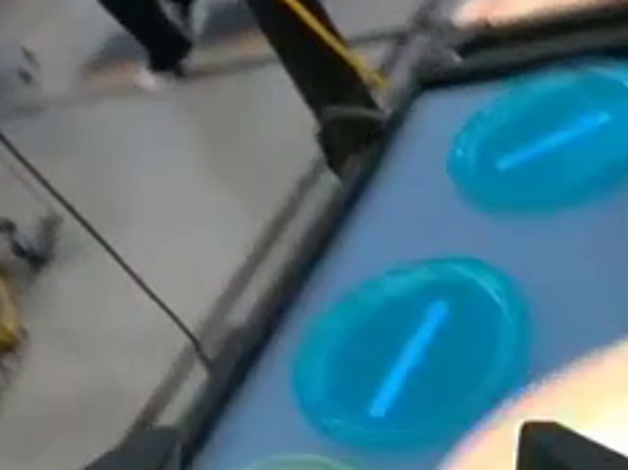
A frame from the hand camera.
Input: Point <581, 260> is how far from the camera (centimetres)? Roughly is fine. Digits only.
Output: 58
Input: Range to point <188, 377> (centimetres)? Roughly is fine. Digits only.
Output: 217
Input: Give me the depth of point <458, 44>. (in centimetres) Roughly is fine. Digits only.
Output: 87
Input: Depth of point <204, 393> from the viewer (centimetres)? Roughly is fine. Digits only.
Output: 63
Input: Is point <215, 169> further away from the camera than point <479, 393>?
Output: yes
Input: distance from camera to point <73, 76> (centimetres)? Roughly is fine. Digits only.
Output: 452
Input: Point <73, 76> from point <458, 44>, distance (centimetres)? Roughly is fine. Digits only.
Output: 395
